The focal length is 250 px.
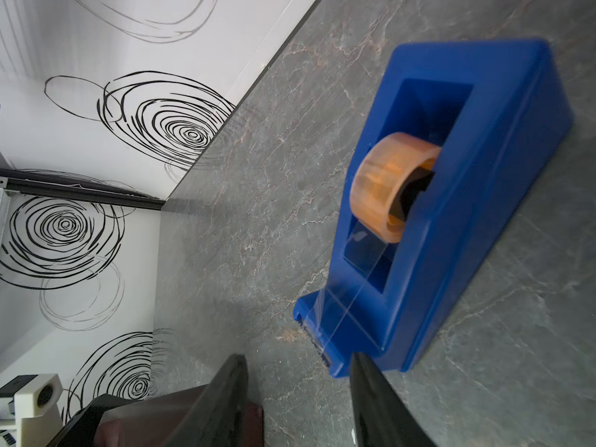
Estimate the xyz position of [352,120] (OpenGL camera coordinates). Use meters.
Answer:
(0.048, 0.085, -0.220)

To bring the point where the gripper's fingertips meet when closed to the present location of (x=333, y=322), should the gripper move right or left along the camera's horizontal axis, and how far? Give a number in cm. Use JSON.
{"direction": "right", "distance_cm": 1.8}

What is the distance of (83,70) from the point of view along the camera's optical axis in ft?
1.326

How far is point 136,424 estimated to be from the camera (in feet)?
0.832

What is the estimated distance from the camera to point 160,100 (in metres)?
0.471

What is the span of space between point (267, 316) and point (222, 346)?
13.7 cm

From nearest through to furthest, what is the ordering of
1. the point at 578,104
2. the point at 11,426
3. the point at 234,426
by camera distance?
the point at 234,426, the point at 578,104, the point at 11,426

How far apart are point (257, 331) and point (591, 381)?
0.272 m

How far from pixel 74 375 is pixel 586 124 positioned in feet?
3.402

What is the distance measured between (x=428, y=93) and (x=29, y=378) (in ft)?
1.537

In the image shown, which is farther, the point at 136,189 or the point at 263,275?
the point at 136,189

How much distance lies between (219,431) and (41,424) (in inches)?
15.20

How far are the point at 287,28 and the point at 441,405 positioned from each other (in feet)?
1.326

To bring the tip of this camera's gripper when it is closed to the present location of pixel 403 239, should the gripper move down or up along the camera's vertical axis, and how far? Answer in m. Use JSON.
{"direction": "up", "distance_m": 0.044}

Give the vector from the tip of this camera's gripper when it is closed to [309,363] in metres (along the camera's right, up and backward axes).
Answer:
(0.010, -0.070, -0.136)

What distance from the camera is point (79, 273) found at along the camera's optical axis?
738mm

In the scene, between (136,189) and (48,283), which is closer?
(48,283)

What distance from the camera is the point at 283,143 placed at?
30.1 centimetres

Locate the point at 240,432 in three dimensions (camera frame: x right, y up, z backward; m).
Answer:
(-0.021, -0.070, -0.090)

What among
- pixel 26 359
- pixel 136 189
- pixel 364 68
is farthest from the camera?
pixel 136 189

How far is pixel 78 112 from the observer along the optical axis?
1.622ft

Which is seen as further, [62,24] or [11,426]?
[62,24]

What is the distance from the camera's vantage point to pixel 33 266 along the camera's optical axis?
68.4 cm

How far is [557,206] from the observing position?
0.116m

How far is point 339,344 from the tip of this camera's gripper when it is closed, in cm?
3.6

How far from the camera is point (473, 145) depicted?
0.085 meters

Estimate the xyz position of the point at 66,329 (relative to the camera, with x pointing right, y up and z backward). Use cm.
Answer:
(-64.8, -27.7, -69.7)
